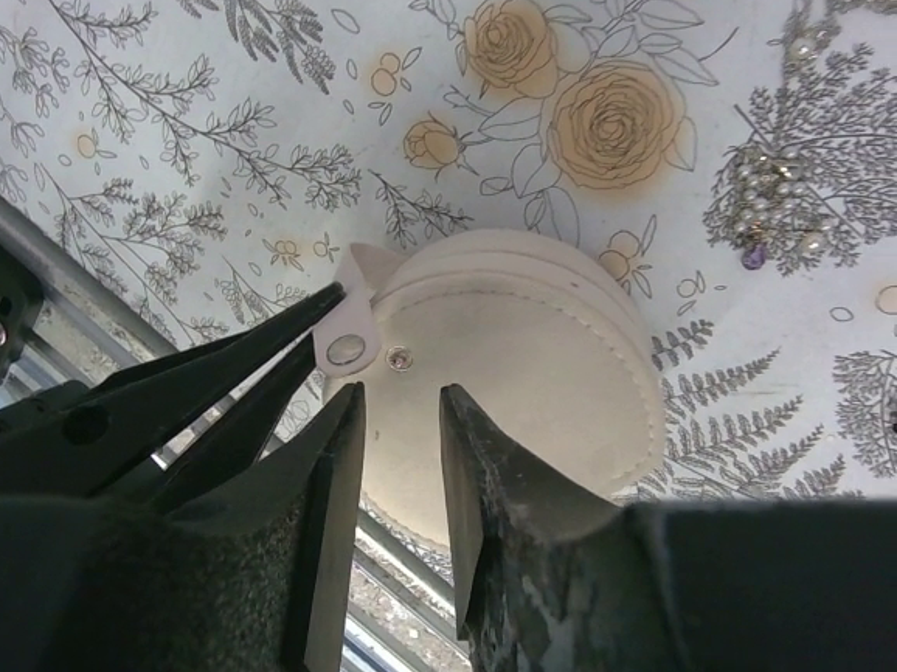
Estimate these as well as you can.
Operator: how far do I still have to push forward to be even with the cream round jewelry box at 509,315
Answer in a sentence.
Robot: Projected onto the approach axis, the distance from the fingertips to the cream round jewelry box at 509,315 comes to 23 millimeters.
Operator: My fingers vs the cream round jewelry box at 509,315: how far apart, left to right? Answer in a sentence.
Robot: Taken left-right from the claw, the cream round jewelry box at 509,315 is located 28 millimeters to the right.
